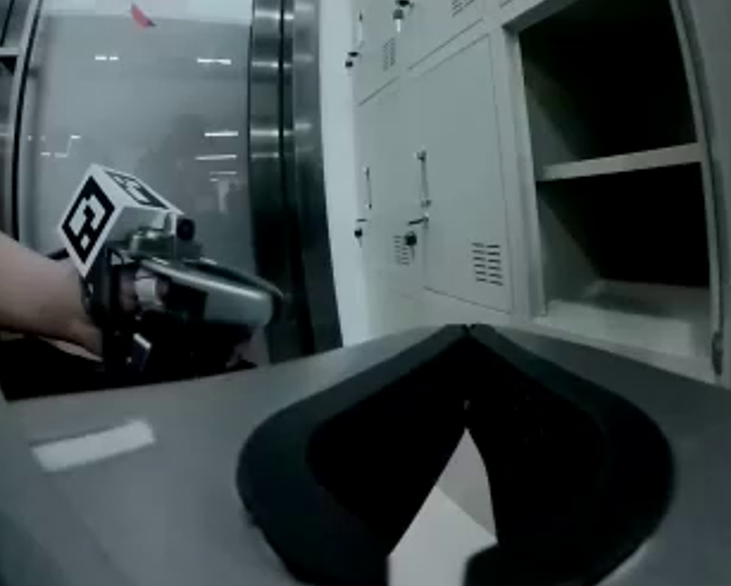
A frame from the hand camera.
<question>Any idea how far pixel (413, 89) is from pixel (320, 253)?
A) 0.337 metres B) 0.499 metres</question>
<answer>B) 0.499 metres</answer>
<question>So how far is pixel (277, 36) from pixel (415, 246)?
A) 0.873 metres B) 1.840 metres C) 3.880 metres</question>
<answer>A) 0.873 metres</answer>
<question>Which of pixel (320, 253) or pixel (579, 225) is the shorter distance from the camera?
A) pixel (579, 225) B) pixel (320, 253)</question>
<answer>A) pixel (579, 225)</answer>
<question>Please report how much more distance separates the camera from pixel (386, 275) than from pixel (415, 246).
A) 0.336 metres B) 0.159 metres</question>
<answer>B) 0.159 metres</answer>
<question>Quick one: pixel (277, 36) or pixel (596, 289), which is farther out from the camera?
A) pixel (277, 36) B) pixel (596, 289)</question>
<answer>A) pixel (277, 36)</answer>
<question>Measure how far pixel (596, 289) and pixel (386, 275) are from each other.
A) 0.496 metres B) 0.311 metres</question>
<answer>A) 0.496 metres</answer>
